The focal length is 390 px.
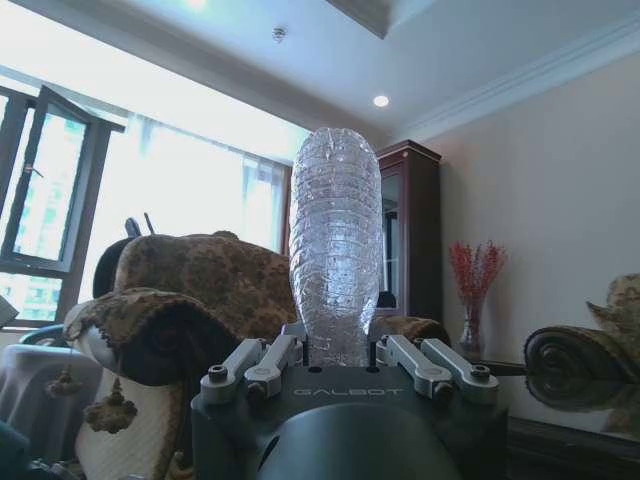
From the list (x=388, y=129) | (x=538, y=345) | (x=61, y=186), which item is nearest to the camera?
(x=538, y=345)

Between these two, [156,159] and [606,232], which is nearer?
[606,232]

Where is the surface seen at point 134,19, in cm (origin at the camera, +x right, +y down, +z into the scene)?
(-117.1, -144.5, 249.9)

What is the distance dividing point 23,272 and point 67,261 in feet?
0.930

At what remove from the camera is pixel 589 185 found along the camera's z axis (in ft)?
7.440

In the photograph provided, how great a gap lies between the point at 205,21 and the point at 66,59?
0.987 meters

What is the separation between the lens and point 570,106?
7.987 ft

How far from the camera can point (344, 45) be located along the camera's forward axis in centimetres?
262.1

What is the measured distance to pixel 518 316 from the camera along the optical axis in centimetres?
245.6

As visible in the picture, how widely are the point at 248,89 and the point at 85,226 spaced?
1688mm

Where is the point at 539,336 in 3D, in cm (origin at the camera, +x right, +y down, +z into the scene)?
(87.1, 36.6, 150.5)

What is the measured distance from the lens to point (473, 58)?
2.651 meters

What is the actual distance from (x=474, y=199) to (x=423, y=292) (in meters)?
0.786

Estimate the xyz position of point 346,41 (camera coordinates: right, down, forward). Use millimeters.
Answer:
(206, -1337, 2579)

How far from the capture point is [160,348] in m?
0.877

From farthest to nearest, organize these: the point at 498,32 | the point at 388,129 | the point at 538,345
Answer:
the point at 388,129 > the point at 498,32 > the point at 538,345

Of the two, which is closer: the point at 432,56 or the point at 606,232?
the point at 606,232

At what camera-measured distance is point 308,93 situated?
3.160 m

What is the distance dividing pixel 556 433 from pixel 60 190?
137.13 inches

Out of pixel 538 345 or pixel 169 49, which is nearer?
pixel 538 345

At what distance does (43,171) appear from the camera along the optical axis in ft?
9.697

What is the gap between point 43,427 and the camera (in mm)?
1420

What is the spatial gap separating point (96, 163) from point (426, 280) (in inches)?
109.96
